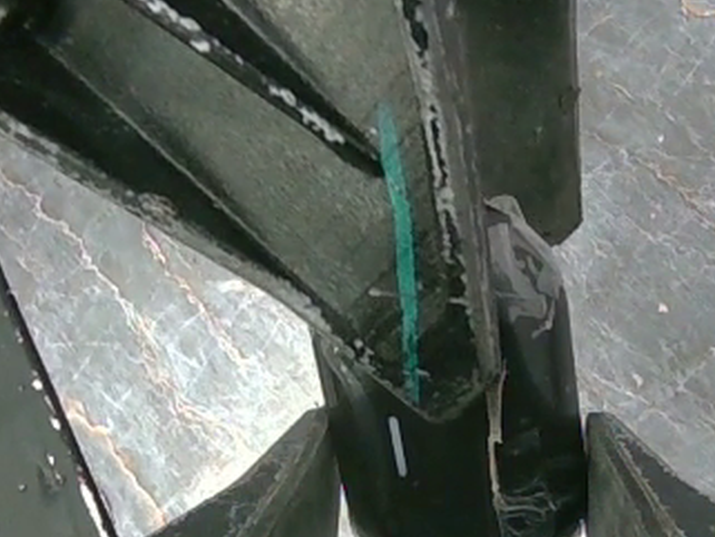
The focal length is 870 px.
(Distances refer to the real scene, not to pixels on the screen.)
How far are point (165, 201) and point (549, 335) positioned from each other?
0.056m

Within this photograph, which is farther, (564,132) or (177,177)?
(564,132)

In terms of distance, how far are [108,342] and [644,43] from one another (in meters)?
0.240

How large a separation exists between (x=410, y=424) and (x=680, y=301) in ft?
0.644

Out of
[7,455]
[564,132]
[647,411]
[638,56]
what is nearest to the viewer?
[564,132]

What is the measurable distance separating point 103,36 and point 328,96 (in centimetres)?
2.9

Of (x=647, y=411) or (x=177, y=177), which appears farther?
(x=647, y=411)

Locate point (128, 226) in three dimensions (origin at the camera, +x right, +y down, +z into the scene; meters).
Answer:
(-0.093, -0.017, 0.375)

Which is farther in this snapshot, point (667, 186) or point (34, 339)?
point (34, 339)

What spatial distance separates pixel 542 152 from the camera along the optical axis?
0.550 feet

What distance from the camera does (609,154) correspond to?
31.3 cm

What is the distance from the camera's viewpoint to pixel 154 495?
34.1 cm

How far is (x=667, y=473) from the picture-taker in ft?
0.359

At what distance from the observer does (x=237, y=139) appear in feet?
0.362

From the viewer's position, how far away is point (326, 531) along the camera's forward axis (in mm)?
126

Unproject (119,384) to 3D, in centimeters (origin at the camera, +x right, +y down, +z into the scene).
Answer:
(-9.3, 4.6, 35.7)

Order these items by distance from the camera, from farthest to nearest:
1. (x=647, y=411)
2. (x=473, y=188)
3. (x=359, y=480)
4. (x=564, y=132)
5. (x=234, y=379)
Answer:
(x=234, y=379), (x=647, y=411), (x=564, y=132), (x=359, y=480), (x=473, y=188)

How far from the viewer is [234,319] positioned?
347mm

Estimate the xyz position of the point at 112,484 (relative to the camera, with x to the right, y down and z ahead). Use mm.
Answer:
(-94, 84, 348)

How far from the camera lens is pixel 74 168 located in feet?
0.361

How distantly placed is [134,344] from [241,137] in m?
0.264

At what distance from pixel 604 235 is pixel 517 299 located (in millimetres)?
194

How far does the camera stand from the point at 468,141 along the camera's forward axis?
10.4 centimetres
